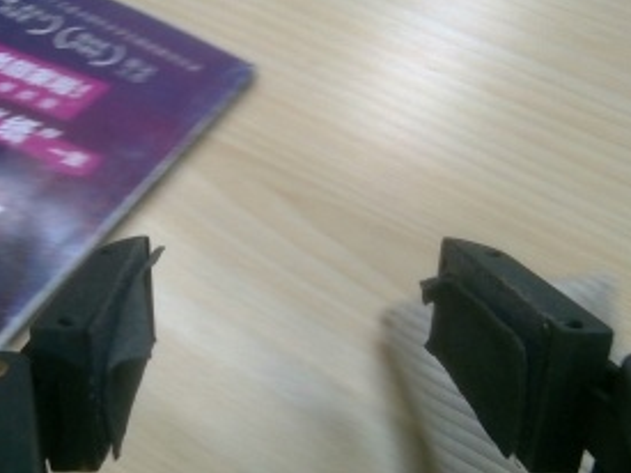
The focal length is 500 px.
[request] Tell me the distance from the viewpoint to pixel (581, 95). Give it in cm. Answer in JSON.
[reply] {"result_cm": 22.8}
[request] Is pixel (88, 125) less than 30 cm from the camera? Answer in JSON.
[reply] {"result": true}
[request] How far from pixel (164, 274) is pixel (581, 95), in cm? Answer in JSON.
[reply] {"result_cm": 19.1}
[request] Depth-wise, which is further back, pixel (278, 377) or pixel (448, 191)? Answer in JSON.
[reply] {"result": "pixel (448, 191)"}
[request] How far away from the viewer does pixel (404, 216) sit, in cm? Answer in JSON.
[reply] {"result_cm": 18.0}
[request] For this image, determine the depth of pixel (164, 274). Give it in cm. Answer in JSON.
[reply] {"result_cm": 15.3}
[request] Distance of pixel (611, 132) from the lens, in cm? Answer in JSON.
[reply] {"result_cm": 21.9}
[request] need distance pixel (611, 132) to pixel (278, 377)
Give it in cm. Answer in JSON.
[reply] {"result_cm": 17.1}
